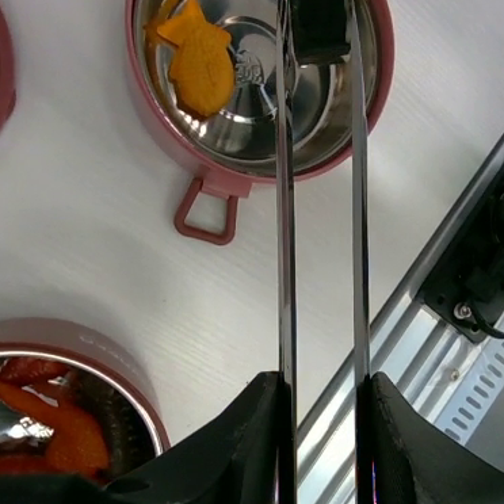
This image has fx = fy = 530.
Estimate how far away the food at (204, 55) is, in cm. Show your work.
True size ≈ 3.4 cm
Edge pixels: (170, 66), (226, 49)
Size in pixels = √((226 − 170)² + (66 − 49)²) = 59 px
Depth = focal length × true size ÷ size in pixels = 530 × 3.4 ÷ 59 = 30.5 cm
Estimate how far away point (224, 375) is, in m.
0.367
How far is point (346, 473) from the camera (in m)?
0.414
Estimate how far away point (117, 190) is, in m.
0.323
